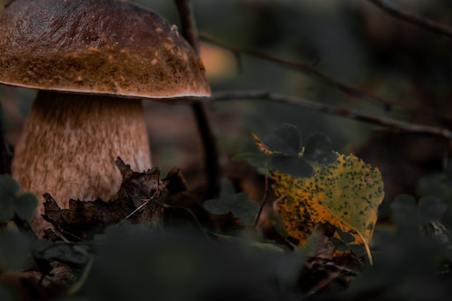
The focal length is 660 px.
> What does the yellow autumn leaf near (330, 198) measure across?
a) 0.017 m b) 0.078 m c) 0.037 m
c) 0.037 m
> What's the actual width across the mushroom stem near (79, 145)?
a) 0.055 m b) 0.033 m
a) 0.055 m
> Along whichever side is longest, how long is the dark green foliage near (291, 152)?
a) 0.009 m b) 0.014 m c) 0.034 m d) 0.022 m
c) 0.034 m
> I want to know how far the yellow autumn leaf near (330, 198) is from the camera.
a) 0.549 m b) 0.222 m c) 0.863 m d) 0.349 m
b) 0.222 m
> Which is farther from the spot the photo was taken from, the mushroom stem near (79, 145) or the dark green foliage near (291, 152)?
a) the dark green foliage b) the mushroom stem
b) the mushroom stem
